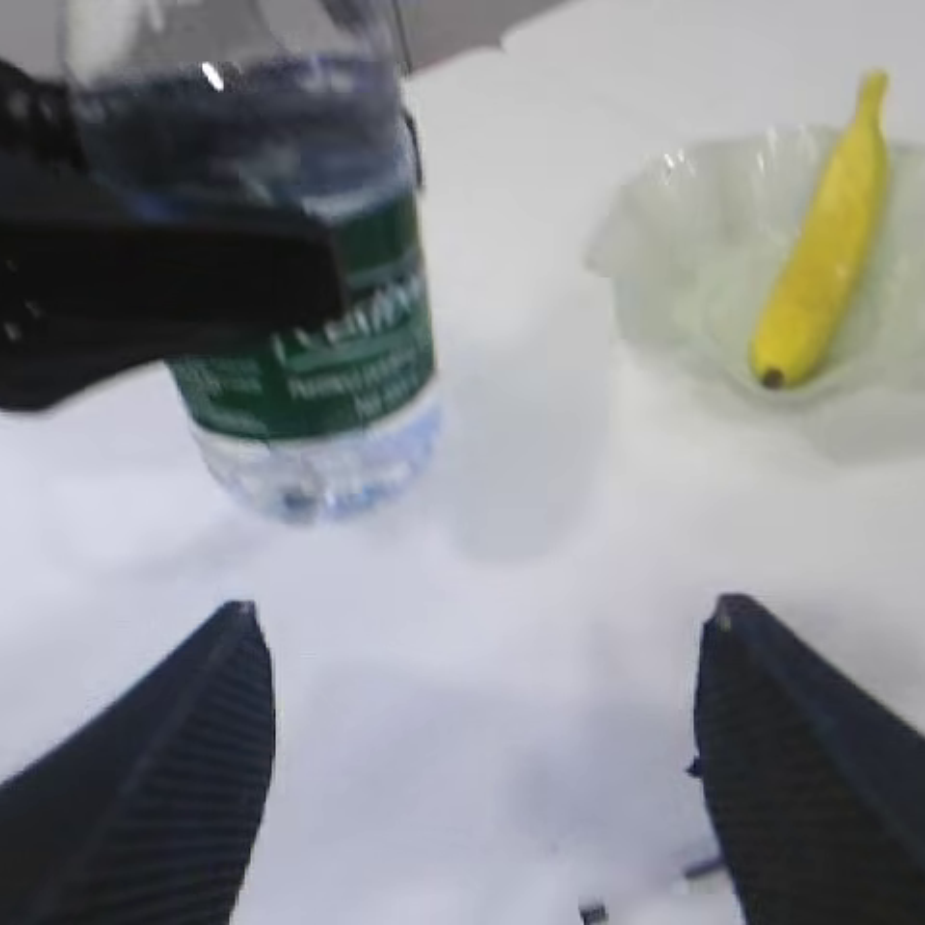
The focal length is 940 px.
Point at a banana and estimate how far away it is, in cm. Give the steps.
Position in the image: (818, 232)
Edge pixels: (804, 220), (868, 247)
Size in the image = √((868 − 804)² + (247 − 220)²) = 69 px
Physical size ≈ 3.9 cm
Depth = focal length × physical size ÷ size in the image = 940 × 3.9 ÷ 69 = 53.1 cm
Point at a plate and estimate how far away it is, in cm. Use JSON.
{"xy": [698, 241], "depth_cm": 59.2}
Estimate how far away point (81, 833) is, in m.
0.070
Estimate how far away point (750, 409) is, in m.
0.499
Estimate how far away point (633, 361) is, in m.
0.540
